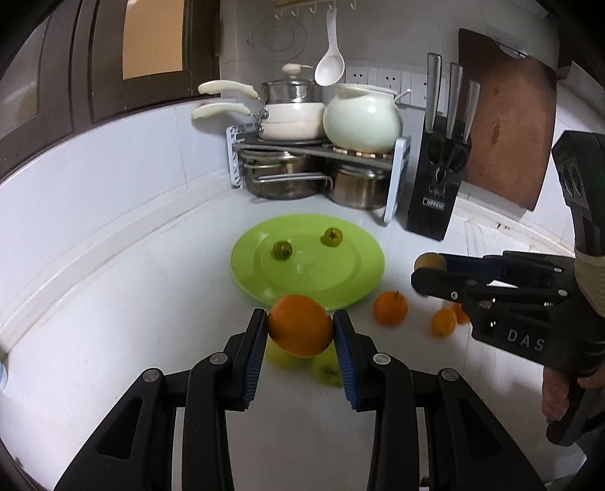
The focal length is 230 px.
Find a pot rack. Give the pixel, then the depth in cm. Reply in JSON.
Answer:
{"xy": [314, 151], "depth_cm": 41.0}

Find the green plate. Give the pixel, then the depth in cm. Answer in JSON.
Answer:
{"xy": [340, 287], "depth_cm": 29.1}

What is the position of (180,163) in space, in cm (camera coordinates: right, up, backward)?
(-26.4, 20.5, -43.9)

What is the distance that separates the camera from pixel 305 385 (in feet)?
0.649

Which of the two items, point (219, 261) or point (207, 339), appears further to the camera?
point (219, 261)

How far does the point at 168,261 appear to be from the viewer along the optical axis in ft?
1.132

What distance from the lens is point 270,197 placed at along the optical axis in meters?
0.519

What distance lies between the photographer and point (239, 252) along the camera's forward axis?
334mm

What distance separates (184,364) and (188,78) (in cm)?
60.5

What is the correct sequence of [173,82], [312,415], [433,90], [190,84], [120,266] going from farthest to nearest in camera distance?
[190,84] → [173,82] → [120,266] → [433,90] → [312,415]

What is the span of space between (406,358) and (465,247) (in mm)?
303

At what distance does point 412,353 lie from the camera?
21.8 cm

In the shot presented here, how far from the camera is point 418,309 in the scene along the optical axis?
0.267 metres

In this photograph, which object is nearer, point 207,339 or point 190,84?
point 207,339

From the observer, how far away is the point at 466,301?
0.101 metres

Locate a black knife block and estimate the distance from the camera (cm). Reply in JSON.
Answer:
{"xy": [435, 196], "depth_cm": 36.1}

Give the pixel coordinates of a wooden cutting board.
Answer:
(506, 124)

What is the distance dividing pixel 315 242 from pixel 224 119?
391 millimetres

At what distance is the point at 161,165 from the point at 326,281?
0.405 m

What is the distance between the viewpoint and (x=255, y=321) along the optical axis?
0.344 feet

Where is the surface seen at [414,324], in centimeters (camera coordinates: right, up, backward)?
(13.8, -8.3, -25.0)
